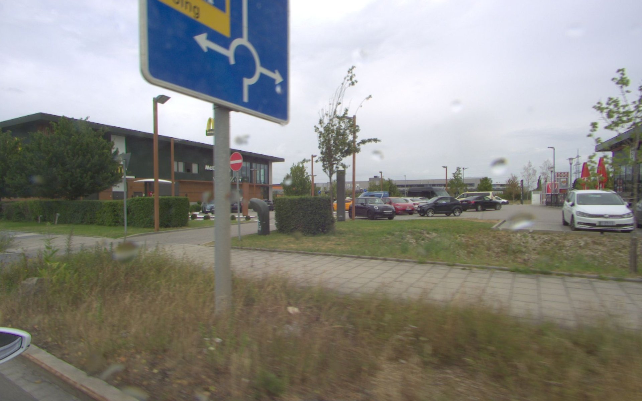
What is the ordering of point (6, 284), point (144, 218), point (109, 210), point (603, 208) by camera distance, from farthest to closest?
1. point (109, 210)
2. point (144, 218)
3. point (603, 208)
4. point (6, 284)

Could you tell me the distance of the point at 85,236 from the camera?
13.3 m

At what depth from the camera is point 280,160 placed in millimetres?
65168

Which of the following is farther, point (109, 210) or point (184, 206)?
point (109, 210)

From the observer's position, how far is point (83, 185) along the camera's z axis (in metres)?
19.8

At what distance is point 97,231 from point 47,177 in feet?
24.0

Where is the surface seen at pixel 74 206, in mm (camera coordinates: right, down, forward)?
(-14807, -27, 19662)

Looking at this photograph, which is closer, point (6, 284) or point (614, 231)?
point (6, 284)

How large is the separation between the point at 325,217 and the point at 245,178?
16.6m

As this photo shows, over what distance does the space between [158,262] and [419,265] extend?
17.4 ft

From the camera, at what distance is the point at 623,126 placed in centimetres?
865

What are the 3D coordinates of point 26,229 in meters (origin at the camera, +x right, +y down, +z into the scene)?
(-14.39, 1.06, 16.02)

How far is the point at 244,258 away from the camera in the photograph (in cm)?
813

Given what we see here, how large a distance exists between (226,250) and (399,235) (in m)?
8.11

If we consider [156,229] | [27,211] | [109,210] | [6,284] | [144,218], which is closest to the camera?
[6,284]

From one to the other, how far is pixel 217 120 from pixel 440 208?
21.2m

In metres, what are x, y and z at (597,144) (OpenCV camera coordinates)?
(7.27, -1.57, 8.65)

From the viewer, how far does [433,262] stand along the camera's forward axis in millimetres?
6862

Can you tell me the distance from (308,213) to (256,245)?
3.12 metres

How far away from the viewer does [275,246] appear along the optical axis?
9451 millimetres

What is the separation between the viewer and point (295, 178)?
112 feet

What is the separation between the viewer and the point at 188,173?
47595 millimetres

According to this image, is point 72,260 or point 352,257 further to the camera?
point 352,257
